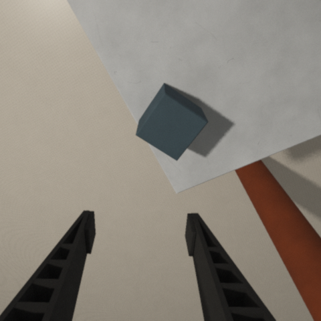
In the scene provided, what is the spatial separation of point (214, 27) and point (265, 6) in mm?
46

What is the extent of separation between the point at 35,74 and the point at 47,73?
4.1 centimetres

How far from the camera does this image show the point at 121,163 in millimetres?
1044

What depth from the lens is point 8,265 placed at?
129.6cm

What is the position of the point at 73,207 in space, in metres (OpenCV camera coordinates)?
(-0.379, 0.201, 1.138)

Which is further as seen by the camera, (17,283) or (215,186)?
(17,283)

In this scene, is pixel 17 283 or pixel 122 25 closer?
pixel 122 25

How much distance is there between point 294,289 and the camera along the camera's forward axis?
1.347 meters

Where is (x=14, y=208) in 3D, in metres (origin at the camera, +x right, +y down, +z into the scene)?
(-0.644, 0.211, 1.142)

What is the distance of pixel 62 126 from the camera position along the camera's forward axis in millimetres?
976

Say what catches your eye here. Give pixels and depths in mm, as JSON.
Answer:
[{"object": "cube", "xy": [171, 122], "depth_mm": 243}]

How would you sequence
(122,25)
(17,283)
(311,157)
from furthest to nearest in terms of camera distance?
(17,283)
(311,157)
(122,25)

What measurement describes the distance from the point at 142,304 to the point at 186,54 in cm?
144.4

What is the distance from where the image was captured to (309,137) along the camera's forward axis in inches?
11.85

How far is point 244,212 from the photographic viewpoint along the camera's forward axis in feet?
3.768

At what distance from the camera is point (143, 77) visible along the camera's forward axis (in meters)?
0.272

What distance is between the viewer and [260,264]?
1277mm

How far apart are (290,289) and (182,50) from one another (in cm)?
144.6
